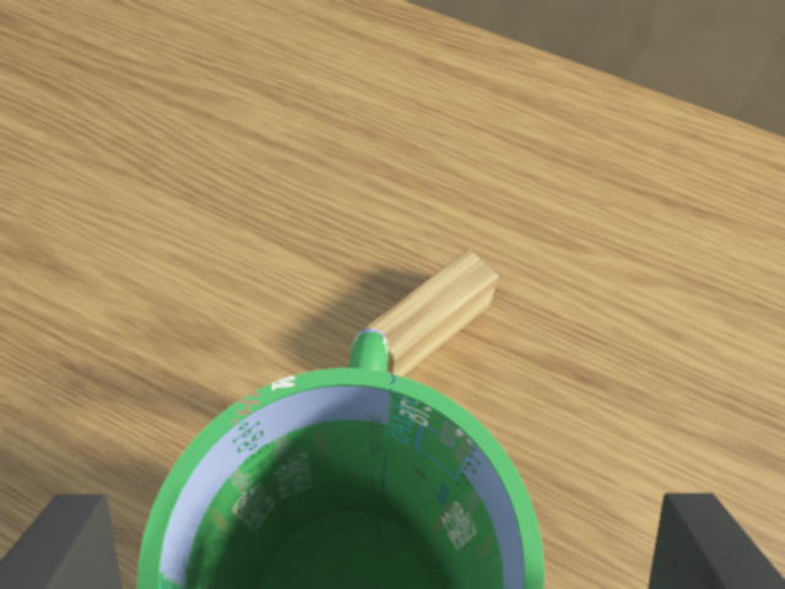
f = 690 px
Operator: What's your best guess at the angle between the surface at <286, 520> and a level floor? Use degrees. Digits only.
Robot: 84
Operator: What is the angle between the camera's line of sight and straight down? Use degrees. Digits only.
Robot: 30
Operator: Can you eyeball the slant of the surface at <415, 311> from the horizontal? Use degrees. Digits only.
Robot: 0
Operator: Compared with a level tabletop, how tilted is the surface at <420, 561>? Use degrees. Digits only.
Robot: 0
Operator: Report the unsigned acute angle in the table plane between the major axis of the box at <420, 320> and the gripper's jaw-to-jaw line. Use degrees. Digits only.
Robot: 41
